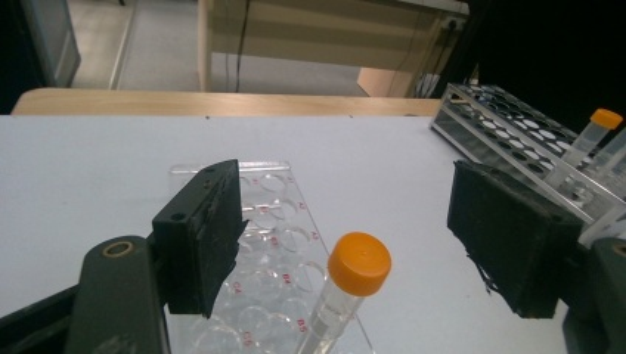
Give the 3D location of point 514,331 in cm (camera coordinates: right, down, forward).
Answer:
(15.6, 11.9, 24.6)

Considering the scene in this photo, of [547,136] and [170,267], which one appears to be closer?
[170,267]

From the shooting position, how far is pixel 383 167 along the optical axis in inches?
15.00

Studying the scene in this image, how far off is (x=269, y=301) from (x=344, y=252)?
57mm

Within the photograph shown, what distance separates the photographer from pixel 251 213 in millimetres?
187

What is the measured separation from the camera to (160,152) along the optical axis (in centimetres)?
31.4

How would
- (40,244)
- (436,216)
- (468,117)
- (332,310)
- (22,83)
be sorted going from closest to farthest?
(332,310), (40,244), (436,216), (468,117), (22,83)

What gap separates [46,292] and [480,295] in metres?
0.312

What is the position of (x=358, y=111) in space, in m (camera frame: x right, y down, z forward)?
(0.074, -0.108, 0.526)

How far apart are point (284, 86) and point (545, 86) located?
56.30 inches

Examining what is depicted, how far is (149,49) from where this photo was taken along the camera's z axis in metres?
2.119

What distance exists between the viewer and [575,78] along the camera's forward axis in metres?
1.005

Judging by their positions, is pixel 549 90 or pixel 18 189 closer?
pixel 18 189

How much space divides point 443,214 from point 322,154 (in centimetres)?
14.8

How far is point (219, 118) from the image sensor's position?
1.263ft

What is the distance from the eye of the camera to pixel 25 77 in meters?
1.084

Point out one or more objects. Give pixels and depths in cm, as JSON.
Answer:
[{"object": "tube", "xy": [347, 294], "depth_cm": 11.3}]

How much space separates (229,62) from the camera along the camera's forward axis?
1507 mm
